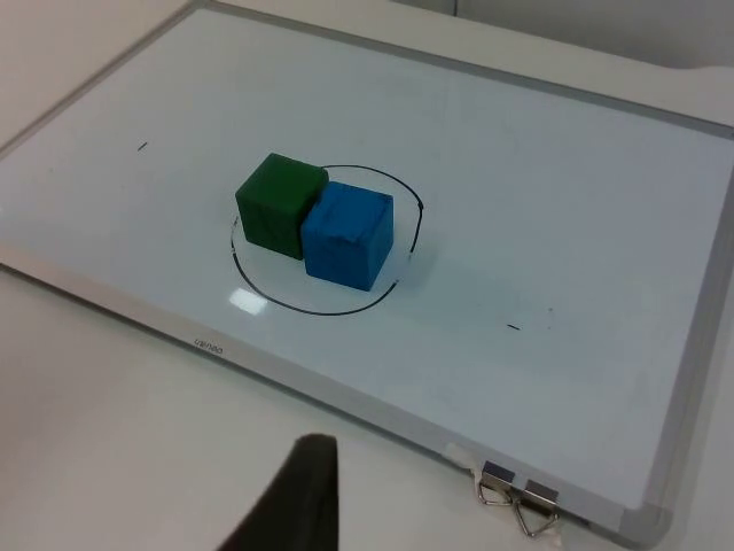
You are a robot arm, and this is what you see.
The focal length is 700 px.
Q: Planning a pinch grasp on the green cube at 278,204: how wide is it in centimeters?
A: 5
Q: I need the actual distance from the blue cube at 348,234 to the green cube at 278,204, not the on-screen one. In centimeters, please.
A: 6
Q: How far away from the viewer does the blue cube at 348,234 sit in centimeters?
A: 45
